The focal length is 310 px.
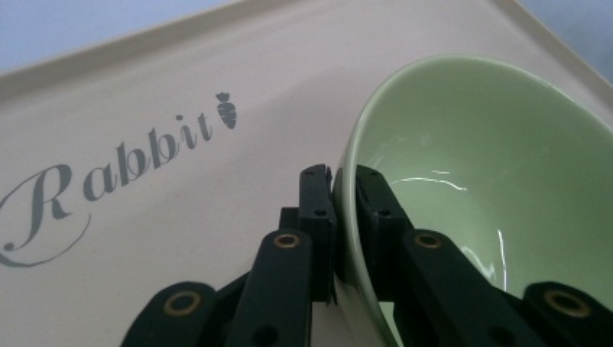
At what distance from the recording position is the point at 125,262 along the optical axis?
10.8 centimetres

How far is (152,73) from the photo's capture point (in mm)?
142

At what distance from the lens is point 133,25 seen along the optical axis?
0.500 feet

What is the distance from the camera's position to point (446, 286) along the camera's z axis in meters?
0.056

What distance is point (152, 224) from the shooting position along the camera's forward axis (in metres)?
0.116

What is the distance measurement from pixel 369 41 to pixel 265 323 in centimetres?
18.5

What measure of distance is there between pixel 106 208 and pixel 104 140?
2.9 centimetres

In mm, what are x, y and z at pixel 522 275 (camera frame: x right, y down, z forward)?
(86, 40, 122)

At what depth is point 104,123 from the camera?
4.98 inches

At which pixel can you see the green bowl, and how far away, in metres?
(463, 180), 0.140 metres

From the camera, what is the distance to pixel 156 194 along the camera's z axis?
12.1 centimetres

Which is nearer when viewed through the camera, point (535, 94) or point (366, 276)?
point (366, 276)

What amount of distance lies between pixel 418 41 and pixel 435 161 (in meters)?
0.111

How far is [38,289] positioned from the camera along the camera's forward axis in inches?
3.88

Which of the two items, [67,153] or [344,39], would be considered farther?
[344,39]

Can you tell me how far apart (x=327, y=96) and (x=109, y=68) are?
102 millimetres

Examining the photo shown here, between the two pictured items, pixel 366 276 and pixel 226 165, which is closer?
pixel 366 276

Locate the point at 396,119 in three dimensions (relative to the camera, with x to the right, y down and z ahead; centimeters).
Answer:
(3.1, -1.8, 10.7)
